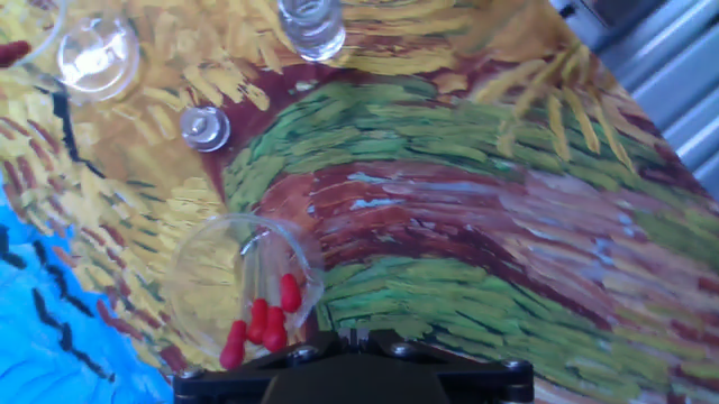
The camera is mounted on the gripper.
### How far back from the lens is pixel <321, 286>? Answer in a sentence.
Pixel <321, 286> sits 399 mm from the camera.

### What's the length of the vector from pixel <480, 119> to pixel <352, 117>? Tell me briefly.
Straight-line distance, pixel <480, 119> to pixel <352, 117>: 101 mm.

### Can you tell how far pixel <569, 365> is from the camera? Answer in a sentence.
From the look of it, pixel <569, 365> is 387 mm from the camera.

### what's the real distance pixel <321, 286> to pixel <430, 275>
Answer in a sentence.
Pixel <430, 275> lies at a distance from pixel <321, 286> of about 86 mm.

### Find the distance between pixel <569, 365> and pixel <613, 255>. Answer in a sentence.
The 3D distance between pixel <569, 365> and pixel <613, 255> comes to 91 mm.

### Camera-to-pixel <352, 117> range? Answer in a sentence.
From the look of it, pixel <352, 117> is 406 mm from the camera.

### I'd like the distance from the camera to pixel <480, 119>. Answer in a sentence.
From the lens, pixel <480, 119> is about 401 mm away.

### At what distance from the camera does pixel <430, 275> appear? Answer in a sentence.
The camera's distance to pixel <430, 275> comes out to 396 mm.

